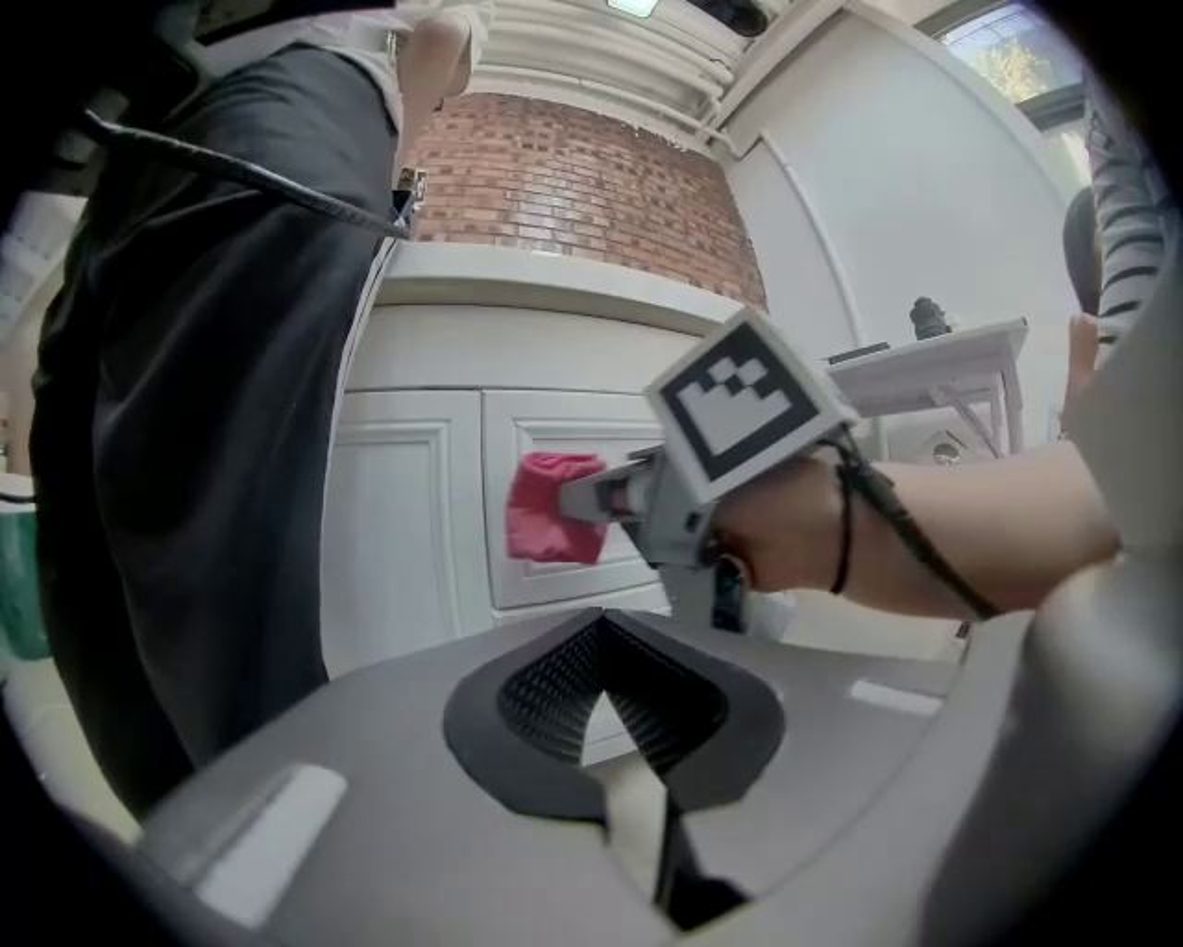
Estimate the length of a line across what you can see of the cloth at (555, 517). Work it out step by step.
Actual size ≈ 8.5 cm
Edge pixels: (554, 560), (558, 453)
Size in pixels = √((558 − 554)² + (560 − 453)²) = 107 px
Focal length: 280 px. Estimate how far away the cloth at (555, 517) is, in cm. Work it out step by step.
Depth = focal length × actual size / size in pixels = 280 × 8.5 / 107 = 22.2 cm
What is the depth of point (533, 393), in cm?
27.7
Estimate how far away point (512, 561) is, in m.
0.27
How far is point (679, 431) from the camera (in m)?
0.12
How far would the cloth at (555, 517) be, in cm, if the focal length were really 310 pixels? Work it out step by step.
Depth = focal length × actual size / size in pixels = 310 × 8.5 / 107 = 24.6 cm
